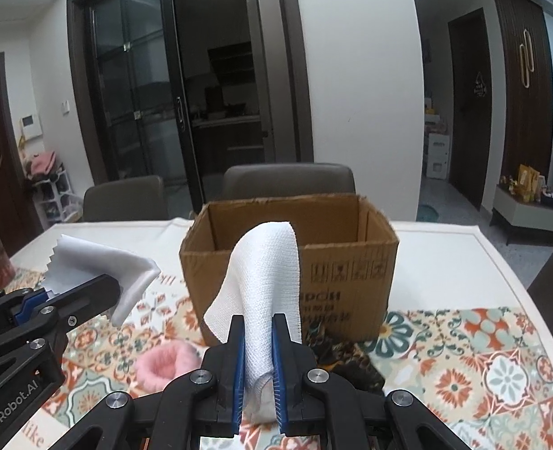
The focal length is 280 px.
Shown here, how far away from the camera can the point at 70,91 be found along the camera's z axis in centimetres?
139.6

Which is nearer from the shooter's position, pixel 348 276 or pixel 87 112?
pixel 348 276

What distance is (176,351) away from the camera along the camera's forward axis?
280mm

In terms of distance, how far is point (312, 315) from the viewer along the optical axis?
302 millimetres

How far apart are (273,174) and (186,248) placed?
1.610ft

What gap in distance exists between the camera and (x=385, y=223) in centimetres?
30.3

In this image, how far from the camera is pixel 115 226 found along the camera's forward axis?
29.71 inches

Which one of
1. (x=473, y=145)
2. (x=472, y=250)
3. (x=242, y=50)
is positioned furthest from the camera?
(x=242, y=50)

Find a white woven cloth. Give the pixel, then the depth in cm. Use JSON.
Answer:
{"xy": [266, 268], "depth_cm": 12.7}

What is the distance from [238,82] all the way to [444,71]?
2731 mm

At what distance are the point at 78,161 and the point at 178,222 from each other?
160.8 cm

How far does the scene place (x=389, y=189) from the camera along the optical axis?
141.1 centimetres

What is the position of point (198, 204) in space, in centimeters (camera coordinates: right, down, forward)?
(-51.3, -14.2, 176.6)

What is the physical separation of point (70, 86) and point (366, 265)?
2.166 metres

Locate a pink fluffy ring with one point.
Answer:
[163,363]

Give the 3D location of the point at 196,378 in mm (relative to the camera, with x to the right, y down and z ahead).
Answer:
(-23, 45, 70)

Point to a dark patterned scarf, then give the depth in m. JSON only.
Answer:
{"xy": [347, 356], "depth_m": 0.253}

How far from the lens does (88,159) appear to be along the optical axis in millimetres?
1636

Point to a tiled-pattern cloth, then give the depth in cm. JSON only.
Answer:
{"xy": [477, 372], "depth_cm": 24.9}

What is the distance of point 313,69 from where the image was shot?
1.206 metres

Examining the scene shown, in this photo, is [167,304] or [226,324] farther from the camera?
[167,304]
